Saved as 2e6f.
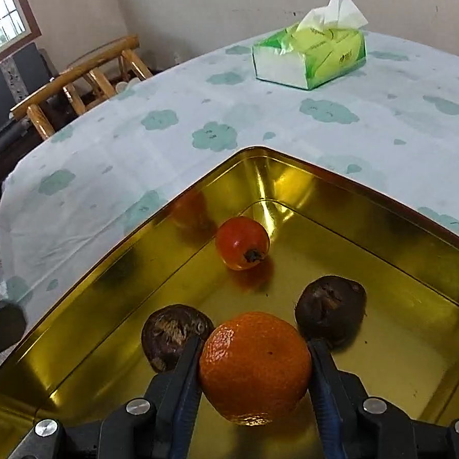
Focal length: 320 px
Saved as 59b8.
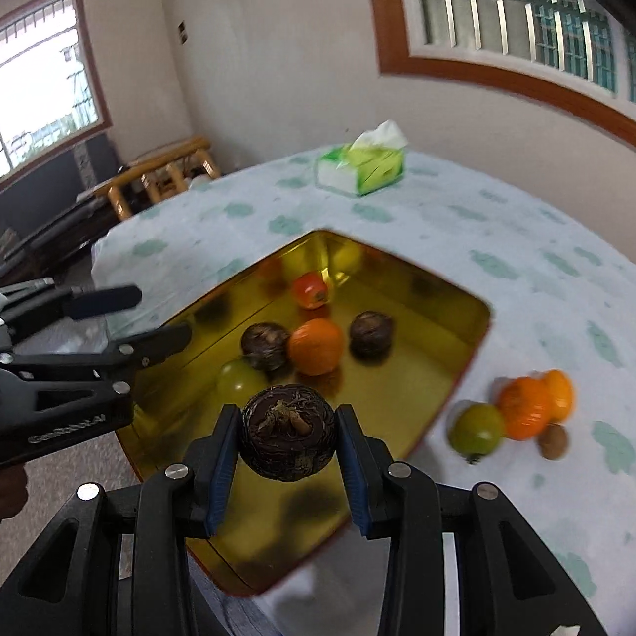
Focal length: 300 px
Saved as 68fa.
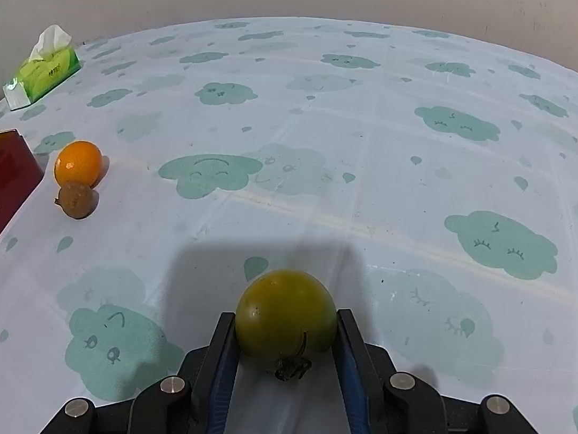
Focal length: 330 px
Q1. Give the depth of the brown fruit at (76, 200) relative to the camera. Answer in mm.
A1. 172 mm

